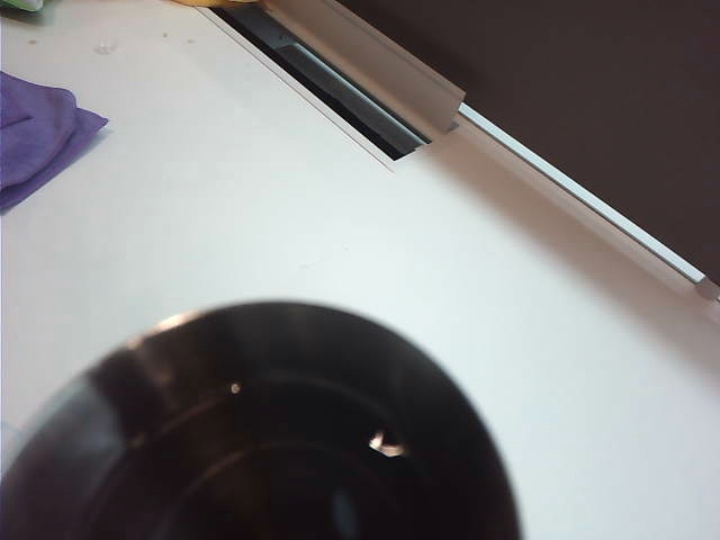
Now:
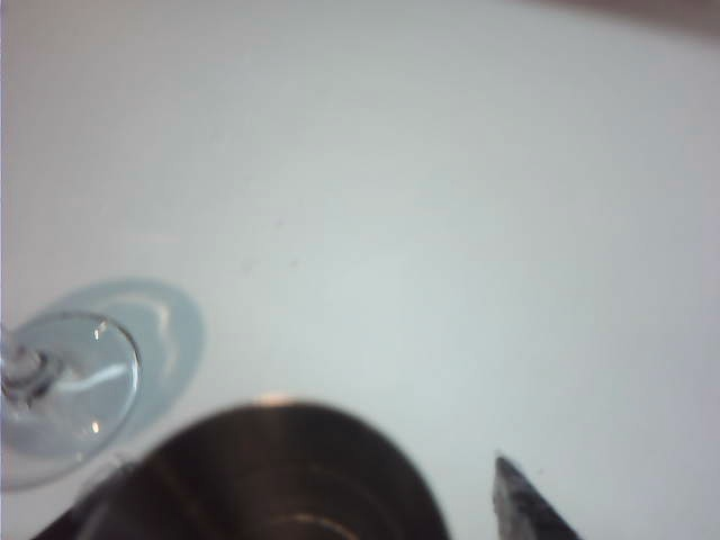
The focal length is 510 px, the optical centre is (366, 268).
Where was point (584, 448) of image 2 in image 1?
out of view
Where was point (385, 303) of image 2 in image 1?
out of view
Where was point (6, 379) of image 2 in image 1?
out of view
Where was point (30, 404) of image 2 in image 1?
out of view
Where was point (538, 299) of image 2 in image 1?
out of view
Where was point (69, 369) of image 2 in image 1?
out of view
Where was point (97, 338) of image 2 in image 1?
out of view
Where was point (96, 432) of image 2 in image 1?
out of view
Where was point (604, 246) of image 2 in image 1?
out of view
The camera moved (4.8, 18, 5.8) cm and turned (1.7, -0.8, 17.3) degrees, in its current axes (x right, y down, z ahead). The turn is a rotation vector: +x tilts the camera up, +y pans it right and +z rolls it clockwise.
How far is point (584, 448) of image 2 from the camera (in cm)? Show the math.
Same point in image 1: out of view, so can't triangulate
Depth by eye ≈ 18.8 cm
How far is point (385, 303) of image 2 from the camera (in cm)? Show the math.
Same point in image 1: out of view, so can't triangulate
Depth by eye ≈ 23.2 cm
